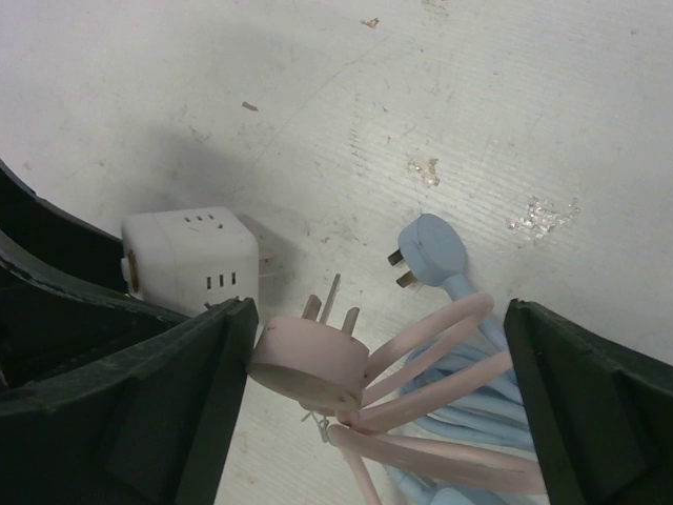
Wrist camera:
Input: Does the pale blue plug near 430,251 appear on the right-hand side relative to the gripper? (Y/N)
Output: Y.
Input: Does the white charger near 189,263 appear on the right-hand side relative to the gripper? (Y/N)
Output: N.
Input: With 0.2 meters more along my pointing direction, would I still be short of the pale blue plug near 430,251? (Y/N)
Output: N.
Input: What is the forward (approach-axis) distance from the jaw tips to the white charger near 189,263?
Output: Around 0.057 meters.
